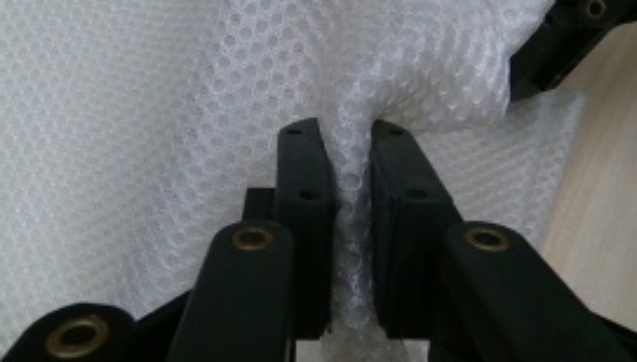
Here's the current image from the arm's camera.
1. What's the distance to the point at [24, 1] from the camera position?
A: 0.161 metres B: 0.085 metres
A
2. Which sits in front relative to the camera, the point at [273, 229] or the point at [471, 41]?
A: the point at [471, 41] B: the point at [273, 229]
B
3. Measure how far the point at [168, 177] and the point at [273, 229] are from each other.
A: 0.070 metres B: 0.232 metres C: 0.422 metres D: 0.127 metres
A
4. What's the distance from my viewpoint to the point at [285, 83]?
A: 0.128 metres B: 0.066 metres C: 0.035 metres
A
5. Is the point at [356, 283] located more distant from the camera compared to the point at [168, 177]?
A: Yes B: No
B
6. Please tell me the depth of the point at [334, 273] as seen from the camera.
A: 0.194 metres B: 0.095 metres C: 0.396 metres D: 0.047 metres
B
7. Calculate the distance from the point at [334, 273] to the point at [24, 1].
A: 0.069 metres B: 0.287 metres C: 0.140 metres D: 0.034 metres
C
